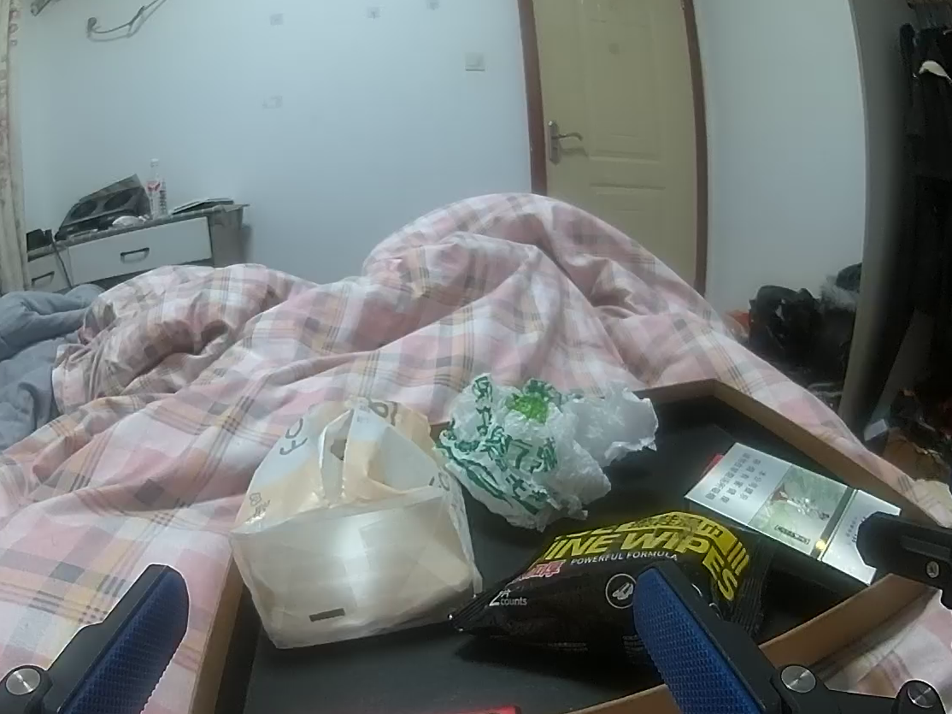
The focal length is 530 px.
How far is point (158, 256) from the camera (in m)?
1.503
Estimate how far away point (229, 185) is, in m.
1.767
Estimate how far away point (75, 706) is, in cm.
5.6
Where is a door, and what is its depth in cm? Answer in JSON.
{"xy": [612, 91], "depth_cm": 172.0}
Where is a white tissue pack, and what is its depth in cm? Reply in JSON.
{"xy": [355, 544], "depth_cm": 18.1}
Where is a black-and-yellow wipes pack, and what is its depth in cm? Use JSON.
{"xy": [620, 587], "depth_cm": 14.7}
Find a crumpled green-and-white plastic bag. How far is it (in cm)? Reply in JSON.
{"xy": [526, 450], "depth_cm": 23.7}
